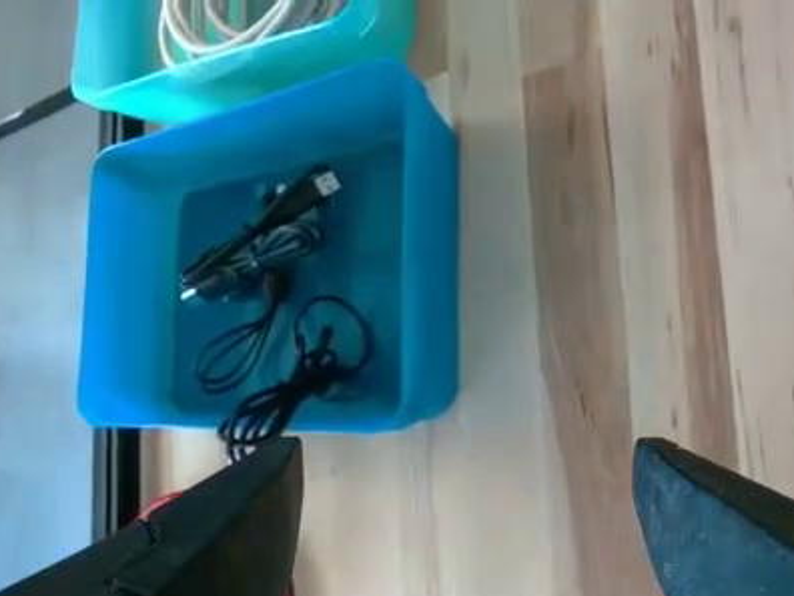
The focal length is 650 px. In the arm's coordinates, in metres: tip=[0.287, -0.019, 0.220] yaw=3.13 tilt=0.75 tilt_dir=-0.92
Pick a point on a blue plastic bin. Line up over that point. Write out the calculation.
Blue plastic bin: pixel (181, 181)
Where the gripper would land: (680, 500)
Gap right in the picture ~ -0.314 m
Gap up in the picture ~ 0.229 m
Picture right, in the arm's axes = (cos(yaw), sin(yaw)) = (cos(3.13), sin(3.13)) = (-1.000, 0.012)
Picture up, in the arm's axes = (-sin(yaw), cos(yaw)) = (-0.012, -1.000)
Move = gap right * picture right + gap up * picture up = -0.314 * (-1.000, 0.012) + 0.229 * (-0.012, -1.000) = (0.311, -0.233) m
Target = tip + move = (0.287, -0.019) + (0.311, -0.233) = (0.598, -0.252) m
Length of the move = sqrt(0.311**2 + (-0.233)**2) = 0.389 m
Lined up to begin with (within 0.02 m)? 0.389 >= 0.02, so no
